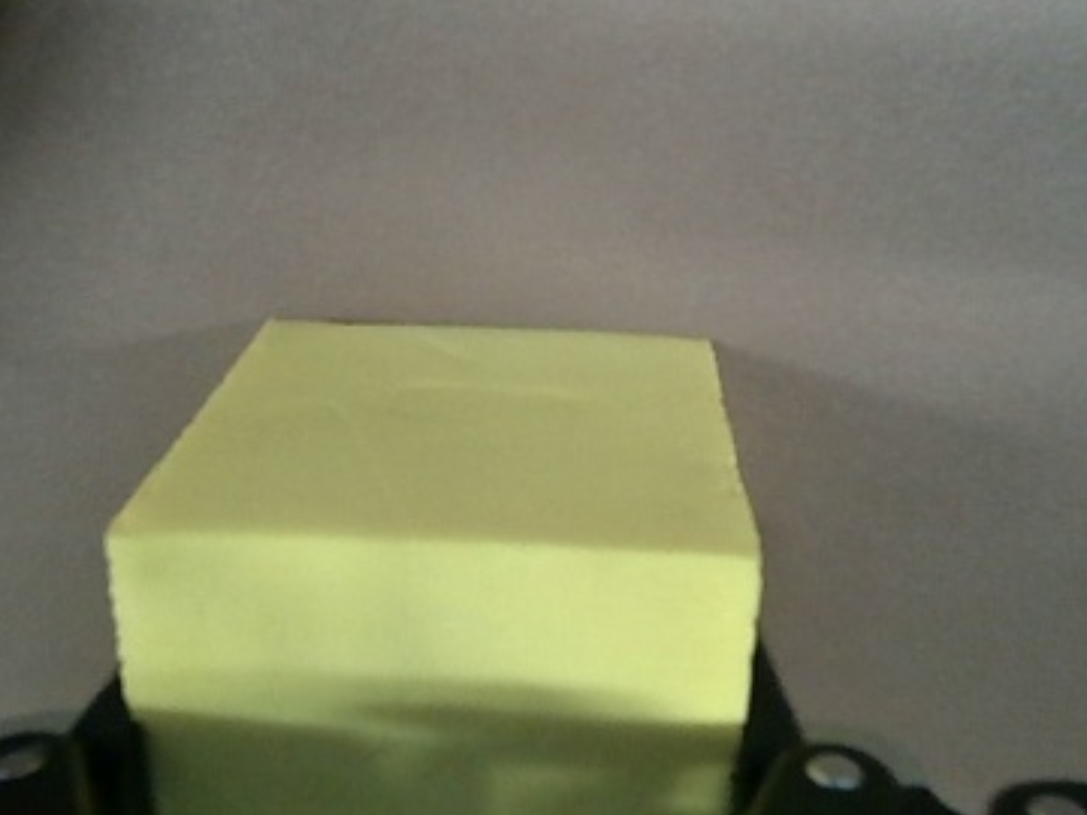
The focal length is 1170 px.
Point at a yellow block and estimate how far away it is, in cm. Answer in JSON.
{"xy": [436, 578], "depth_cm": 11.5}
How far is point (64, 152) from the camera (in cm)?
16.3
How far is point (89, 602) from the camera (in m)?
0.18
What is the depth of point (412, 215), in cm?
16.3
